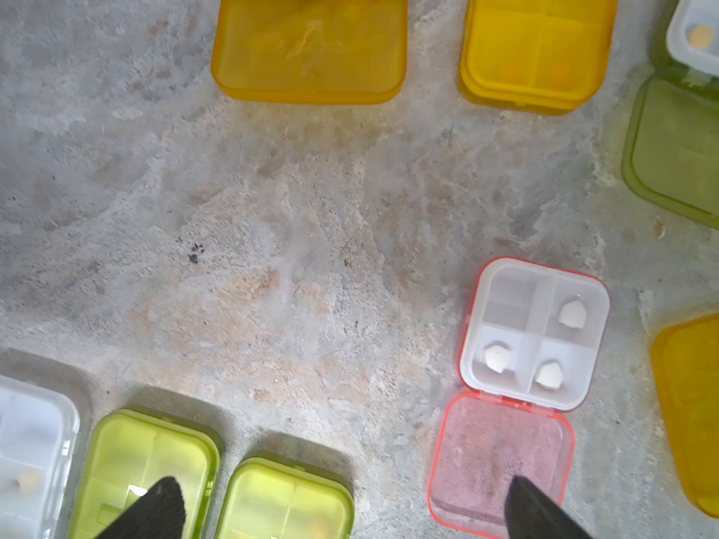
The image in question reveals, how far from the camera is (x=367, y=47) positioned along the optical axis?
7.98 inches

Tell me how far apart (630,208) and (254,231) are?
21.8cm

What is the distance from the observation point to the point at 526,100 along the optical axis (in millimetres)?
201

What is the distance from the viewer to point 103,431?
180 mm

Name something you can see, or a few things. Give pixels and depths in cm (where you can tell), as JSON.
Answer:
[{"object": "tabletop", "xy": [230, 230], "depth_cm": 20.7}, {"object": "orange box", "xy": [309, 37], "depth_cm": 20.5}, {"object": "clear box", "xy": [3, 470]}]

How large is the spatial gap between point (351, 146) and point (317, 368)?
0.402 ft

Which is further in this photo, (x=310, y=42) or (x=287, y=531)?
(x=310, y=42)

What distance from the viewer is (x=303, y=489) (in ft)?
0.599

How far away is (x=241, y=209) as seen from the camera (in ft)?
0.682

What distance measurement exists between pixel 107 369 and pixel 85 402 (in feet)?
0.074

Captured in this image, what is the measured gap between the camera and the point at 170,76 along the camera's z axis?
0.211m

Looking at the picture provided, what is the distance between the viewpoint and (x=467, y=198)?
0.699 feet

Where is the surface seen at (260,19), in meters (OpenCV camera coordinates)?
(-0.056, -0.130, 0.203)

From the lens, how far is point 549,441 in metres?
0.207

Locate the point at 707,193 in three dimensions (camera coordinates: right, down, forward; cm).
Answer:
(18.4, -3.7, 20.4)

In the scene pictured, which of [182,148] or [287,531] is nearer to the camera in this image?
[287,531]

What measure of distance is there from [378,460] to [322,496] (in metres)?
0.038
